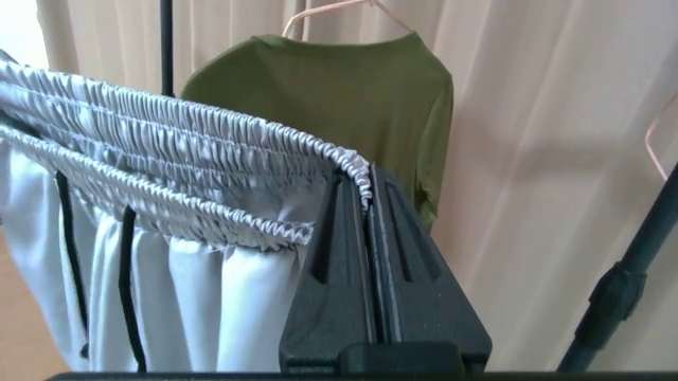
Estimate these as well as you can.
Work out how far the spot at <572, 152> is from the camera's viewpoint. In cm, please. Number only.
55.4
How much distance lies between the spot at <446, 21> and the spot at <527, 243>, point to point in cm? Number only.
42.6
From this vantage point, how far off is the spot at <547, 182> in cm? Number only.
58.6
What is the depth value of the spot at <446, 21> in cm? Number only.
57.5
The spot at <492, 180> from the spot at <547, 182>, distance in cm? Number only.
8.8
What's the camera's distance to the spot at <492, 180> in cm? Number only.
62.7
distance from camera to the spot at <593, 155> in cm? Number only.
54.2
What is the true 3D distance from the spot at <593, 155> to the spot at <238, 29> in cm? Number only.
71.7
